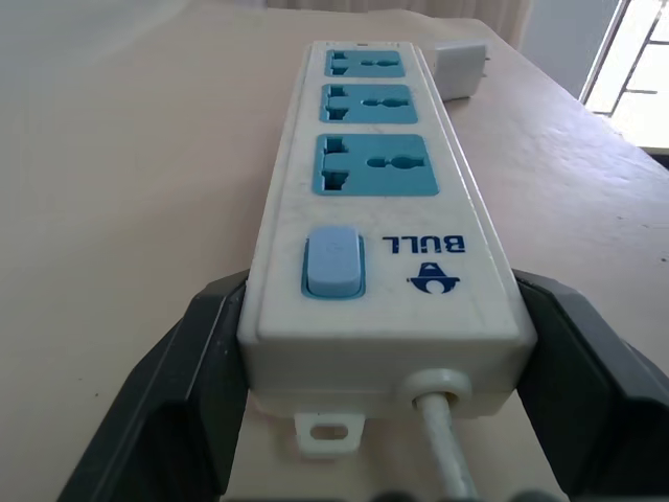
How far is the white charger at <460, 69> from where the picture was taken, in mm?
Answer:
Roughly 273 mm.
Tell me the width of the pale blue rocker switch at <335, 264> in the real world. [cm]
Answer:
I'd say 1.2 cm.
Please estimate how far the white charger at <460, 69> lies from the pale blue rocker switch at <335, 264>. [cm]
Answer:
Somewhere around 24.1 cm.
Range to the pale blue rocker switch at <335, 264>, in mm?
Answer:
The camera is 83 mm from the pale blue rocker switch at <335, 264>.
